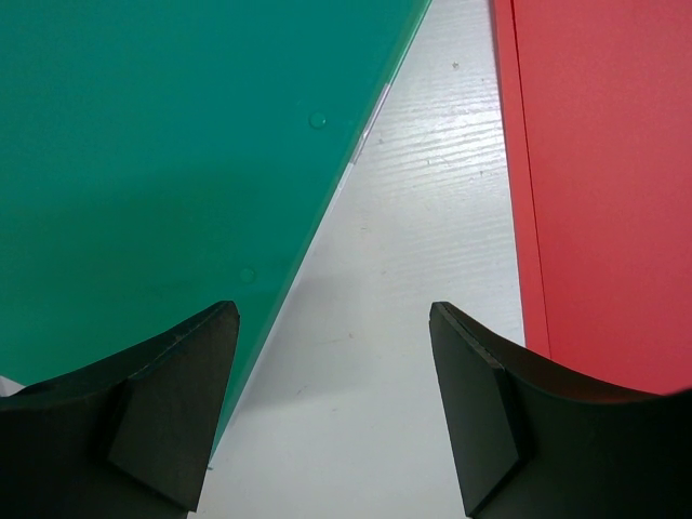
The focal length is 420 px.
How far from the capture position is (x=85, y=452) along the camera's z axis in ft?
0.214

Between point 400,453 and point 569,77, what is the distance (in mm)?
235

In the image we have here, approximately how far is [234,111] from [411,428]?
0.206 metres

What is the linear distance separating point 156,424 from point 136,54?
0.182 metres

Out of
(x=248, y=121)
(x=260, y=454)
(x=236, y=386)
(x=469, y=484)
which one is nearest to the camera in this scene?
(x=469, y=484)

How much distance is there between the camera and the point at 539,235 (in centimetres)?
23.5

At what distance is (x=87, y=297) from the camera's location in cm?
22.1

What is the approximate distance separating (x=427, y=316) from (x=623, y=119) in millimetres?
149

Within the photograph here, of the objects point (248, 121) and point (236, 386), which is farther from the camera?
point (236, 386)

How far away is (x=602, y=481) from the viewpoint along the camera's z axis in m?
0.054

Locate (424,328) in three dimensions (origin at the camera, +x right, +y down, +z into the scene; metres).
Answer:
(0.044, 0.037, 0.246)

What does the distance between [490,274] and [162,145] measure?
18.7 cm

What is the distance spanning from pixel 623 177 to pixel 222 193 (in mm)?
215

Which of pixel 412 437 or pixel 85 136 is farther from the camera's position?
pixel 412 437

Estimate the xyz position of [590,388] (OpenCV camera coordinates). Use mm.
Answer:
(42, 21, 72)

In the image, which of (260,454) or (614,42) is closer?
(614,42)

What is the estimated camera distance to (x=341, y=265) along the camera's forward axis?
0.236 m

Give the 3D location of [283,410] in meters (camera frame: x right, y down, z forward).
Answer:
(-0.039, 0.087, 0.253)

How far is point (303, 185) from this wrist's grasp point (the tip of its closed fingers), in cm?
8.3

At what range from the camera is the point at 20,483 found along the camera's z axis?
5.7 centimetres

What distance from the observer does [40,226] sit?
213mm

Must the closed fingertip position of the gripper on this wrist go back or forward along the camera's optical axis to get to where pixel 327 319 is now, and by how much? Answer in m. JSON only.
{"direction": "forward", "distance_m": 0.093}

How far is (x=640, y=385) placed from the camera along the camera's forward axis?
0.841 feet

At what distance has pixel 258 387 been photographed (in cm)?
24.9

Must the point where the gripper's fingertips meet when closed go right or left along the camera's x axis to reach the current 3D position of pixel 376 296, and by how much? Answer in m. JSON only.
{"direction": "right", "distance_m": 0.022}

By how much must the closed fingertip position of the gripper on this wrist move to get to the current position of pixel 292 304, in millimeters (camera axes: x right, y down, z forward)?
(-26, 6, 90)

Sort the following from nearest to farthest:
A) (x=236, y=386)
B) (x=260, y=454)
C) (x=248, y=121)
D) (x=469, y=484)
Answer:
(x=469, y=484) < (x=248, y=121) < (x=236, y=386) < (x=260, y=454)
